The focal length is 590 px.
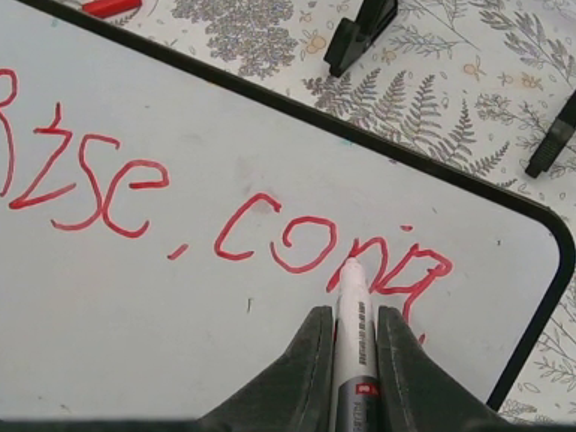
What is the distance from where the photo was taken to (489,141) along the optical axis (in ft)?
1.220

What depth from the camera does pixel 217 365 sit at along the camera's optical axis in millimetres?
254

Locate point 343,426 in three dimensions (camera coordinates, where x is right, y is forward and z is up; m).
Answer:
(0.010, 0.100, -0.037)

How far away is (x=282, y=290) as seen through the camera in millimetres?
238

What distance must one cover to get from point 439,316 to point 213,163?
4.22 inches

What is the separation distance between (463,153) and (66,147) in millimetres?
232

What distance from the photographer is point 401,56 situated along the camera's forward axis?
1.347ft

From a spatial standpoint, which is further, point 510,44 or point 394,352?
point 510,44

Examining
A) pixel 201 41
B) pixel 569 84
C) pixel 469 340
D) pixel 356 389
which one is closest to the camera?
pixel 356 389

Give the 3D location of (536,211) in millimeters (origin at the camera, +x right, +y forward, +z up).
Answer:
(89, 202, 2)

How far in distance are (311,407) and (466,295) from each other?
5.60 inches

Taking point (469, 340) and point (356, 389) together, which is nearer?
point (356, 389)

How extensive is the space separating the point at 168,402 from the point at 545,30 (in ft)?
1.152

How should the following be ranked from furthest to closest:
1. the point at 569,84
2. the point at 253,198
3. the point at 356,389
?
1. the point at 569,84
2. the point at 253,198
3. the point at 356,389

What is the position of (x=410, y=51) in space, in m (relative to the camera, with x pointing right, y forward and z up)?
(0.087, 0.412, 0.116)

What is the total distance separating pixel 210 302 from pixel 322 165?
2.98 inches

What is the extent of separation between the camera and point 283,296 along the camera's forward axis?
0.781 feet

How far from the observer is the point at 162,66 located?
241mm

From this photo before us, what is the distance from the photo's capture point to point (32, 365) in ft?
0.952

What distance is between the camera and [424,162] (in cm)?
21.4

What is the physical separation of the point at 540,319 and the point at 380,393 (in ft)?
0.411

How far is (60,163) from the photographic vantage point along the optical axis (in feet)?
0.864

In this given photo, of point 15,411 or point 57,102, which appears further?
point 15,411
